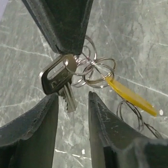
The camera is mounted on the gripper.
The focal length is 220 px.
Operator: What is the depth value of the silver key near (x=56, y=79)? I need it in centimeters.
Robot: 12.7 cm
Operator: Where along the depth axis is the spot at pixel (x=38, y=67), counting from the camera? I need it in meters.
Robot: 0.523 m
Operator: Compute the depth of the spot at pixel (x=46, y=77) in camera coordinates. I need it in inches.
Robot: 4.9 in
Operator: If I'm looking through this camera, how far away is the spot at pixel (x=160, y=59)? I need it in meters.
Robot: 0.351 m
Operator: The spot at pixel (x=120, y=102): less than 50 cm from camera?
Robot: yes
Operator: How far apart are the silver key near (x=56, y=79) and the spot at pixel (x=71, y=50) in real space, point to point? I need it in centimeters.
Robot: 2.1 cm
